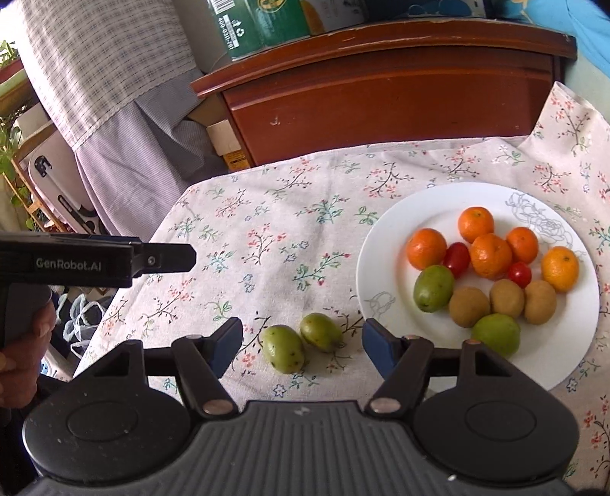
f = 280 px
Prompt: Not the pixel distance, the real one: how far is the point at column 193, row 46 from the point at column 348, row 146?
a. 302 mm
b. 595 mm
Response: b

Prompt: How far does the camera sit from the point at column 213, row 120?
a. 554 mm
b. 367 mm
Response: a

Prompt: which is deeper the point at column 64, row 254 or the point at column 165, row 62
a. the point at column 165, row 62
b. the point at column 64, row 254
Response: a

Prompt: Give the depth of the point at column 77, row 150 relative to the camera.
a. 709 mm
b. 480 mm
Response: b

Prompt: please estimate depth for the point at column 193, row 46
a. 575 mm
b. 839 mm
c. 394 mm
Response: a

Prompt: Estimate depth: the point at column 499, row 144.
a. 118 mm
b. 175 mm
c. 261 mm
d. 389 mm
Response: c

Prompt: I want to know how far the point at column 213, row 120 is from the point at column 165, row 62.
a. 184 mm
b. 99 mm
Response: a

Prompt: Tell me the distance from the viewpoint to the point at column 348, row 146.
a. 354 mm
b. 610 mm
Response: a

